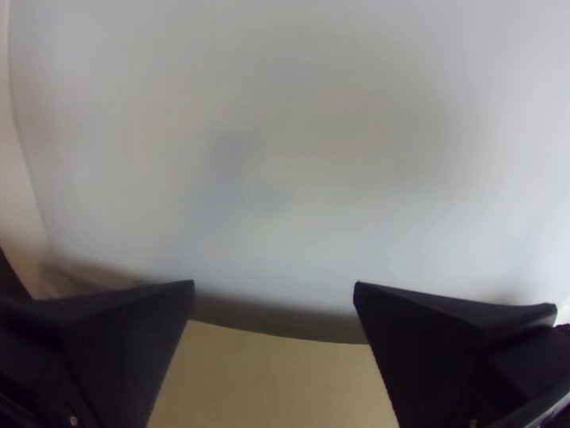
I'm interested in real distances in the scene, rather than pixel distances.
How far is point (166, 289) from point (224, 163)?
0.355 meters

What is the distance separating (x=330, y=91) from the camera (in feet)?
1.118

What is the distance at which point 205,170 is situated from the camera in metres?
0.425

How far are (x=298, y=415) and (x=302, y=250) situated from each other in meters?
0.296

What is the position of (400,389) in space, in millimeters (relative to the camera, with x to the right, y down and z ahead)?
(38, 56, 69)

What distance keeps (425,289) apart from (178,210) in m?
0.550

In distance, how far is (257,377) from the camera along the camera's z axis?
39.3 cm

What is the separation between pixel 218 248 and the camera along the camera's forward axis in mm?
519

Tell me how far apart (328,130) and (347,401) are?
43.5cm

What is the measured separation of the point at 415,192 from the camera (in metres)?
0.415

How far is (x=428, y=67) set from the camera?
0.986 ft

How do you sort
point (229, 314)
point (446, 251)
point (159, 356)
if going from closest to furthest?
point (159, 356)
point (446, 251)
point (229, 314)

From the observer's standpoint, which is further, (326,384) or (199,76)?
(326,384)

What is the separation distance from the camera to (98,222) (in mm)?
519

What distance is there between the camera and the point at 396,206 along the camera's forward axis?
43.3cm

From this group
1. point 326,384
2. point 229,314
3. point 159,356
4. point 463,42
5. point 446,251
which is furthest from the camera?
point 229,314

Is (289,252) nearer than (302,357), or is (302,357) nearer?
(302,357)

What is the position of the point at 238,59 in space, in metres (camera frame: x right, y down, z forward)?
(-0.060, -0.210, 0.323)

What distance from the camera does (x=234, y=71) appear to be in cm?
33.4

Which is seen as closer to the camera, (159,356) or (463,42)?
(159,356)

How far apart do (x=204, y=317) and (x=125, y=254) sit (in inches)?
10.52

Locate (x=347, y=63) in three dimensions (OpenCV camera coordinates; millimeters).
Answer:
(85, -199, 315)

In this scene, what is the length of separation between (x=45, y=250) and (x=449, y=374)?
100.2 centimetres
